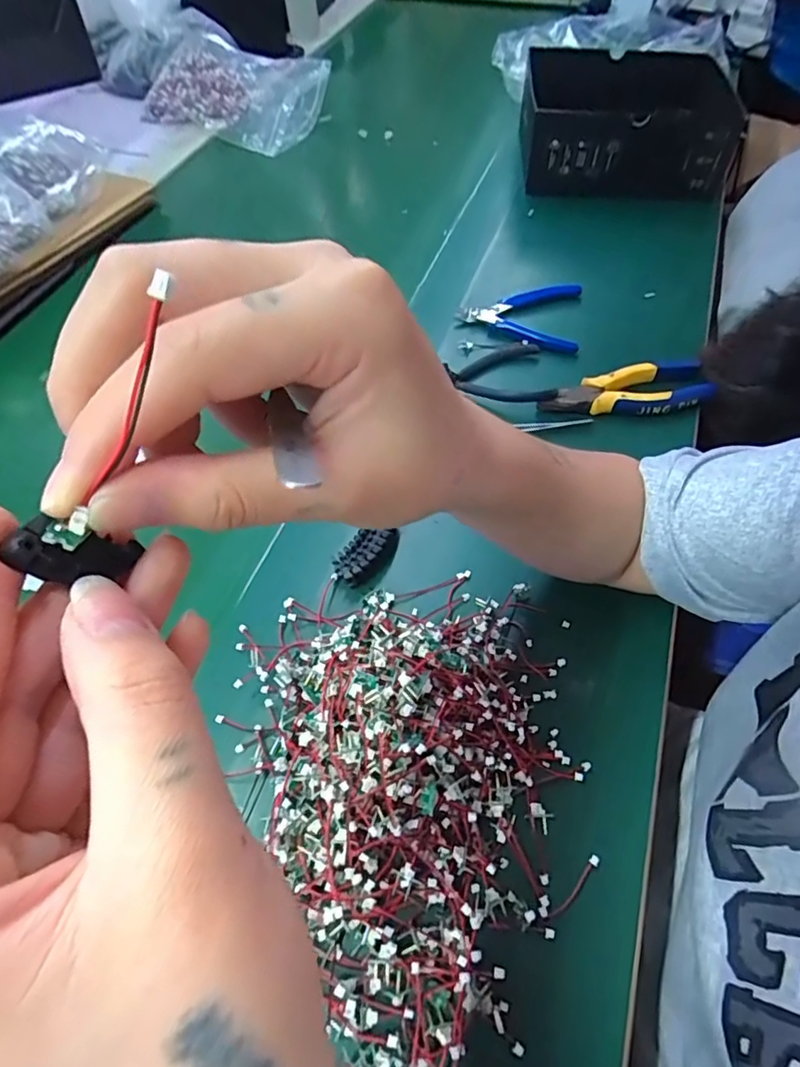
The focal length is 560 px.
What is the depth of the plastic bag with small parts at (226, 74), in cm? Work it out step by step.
Edges: (163, 65), (317, 123)
Actual size ≈ 24.1 cm
Size in pixels = √((317 − 163)² + (123 − 65)²) = 165 px
Distance from the camera = focal length × actual size ÷ size in pixels = 560 × 24.1 ÷ 165 = 81.8 cm
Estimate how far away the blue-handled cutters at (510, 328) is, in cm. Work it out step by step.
Edges: (459, 318), (582, 289)
Actual size ≈ 12.8 cm
Size in pixels = √((582 − 459)² + (318 − 289)²) = 126 px
Distance from the camera = focal length × actual size ÷ size in pixels = 560 × 12.8 ÷ 126 = 56.9 cm
